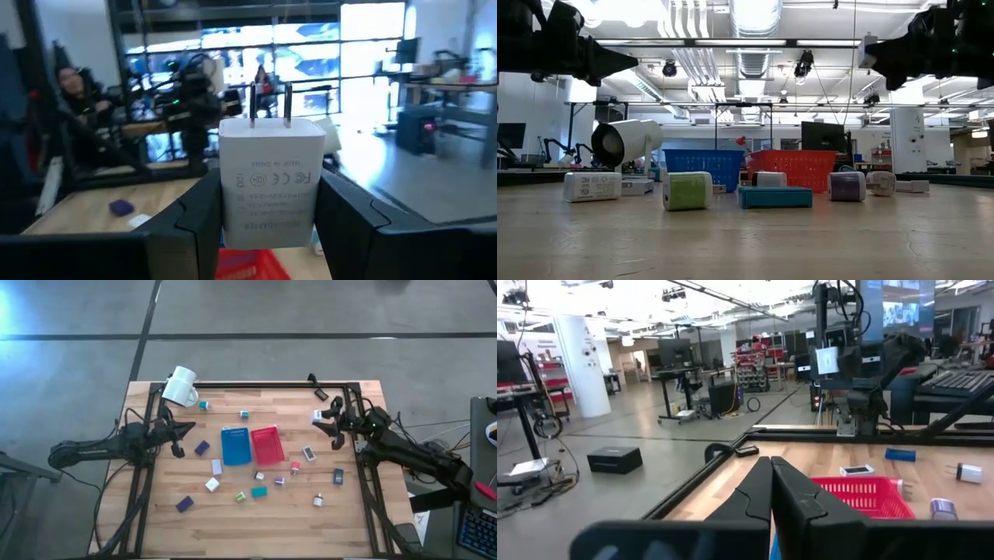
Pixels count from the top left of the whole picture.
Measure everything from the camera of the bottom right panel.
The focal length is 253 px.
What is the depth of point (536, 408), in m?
3.108
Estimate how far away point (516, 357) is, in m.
2.548
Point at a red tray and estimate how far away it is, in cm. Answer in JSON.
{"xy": [856, 494], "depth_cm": 41.8}
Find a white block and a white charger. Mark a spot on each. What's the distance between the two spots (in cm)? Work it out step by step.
White block: pixel (857, 468), depth: about 53.1 cm
White charger: pixel (970, 474), depth: about 46.4 cm
Gap across the image: about 18.2 cm
Depth gap = 53.1 - 46.4 = 6.7 cm
Distance = sqrt(gap across the image^2 + depth gap^2) = sqrt(18.2^2 + 6.7^2) = 19.4 cm
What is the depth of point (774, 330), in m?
5.207
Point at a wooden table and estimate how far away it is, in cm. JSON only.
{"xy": [722, 483], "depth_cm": 56.5}
